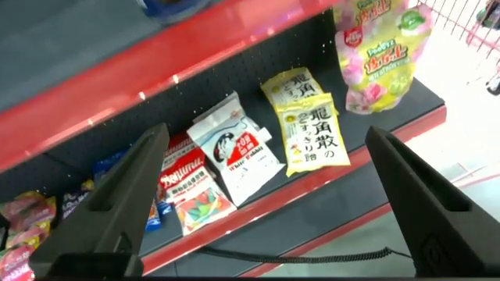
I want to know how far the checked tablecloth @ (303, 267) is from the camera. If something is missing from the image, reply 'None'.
None
Locate a yellow lozenge bag with one point. If something is missing from the image, reply 'None'.
(313, 136)
Give the pixel coordinates of a white candy bag. If something is missing from the image, reply 'None'.
(234, 152)
